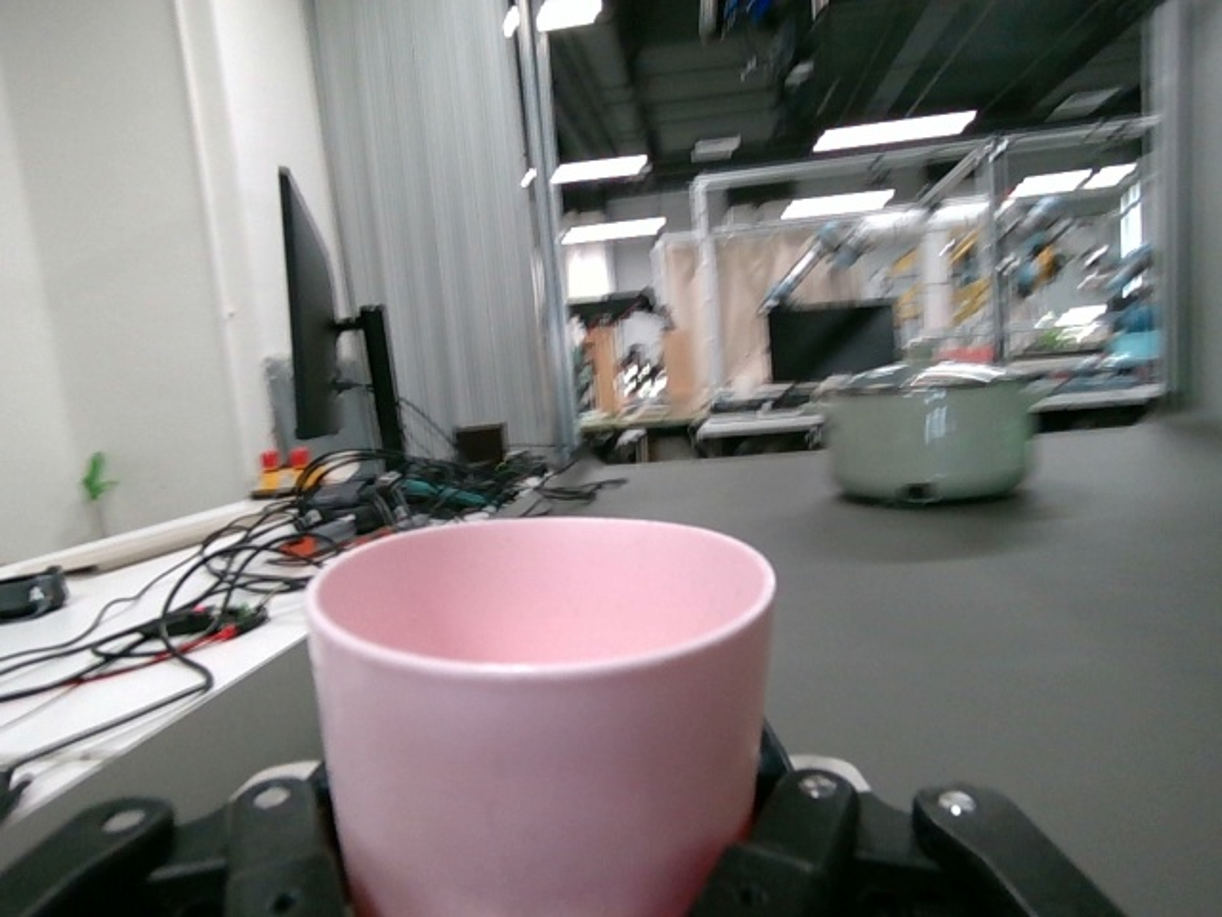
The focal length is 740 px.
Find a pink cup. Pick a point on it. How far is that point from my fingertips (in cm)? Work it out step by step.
Where the fingertips would meet: at (570, 746), depth ≈ 16.4 cm
Pink cup: at (541, 686), depth ≈ 8.3 cm
Ahead = object depth - fingertip depth = 8.3 - 16.4 = -8.1 cm
Right of the fingertips ≈ 0.2 cm
Down from the fingertips ≈ -3.8 cm
Total distance = sqrt(ahead^2 + right^2 + down^2) = sqrt((-8.1)^2 + 0.2^2 + (-3.8)^2) = 8.9 cm
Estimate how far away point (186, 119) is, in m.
2.22
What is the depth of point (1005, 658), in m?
0.42
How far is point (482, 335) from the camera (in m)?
2.74
